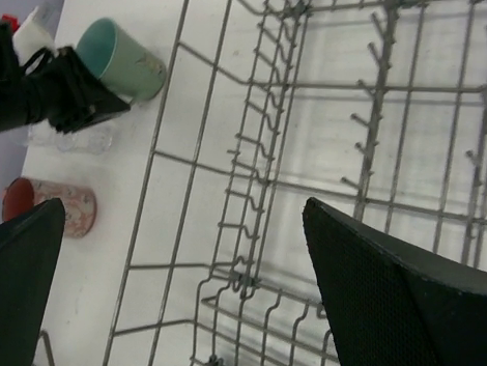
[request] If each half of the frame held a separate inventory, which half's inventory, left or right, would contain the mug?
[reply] left
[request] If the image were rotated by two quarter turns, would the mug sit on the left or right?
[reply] right
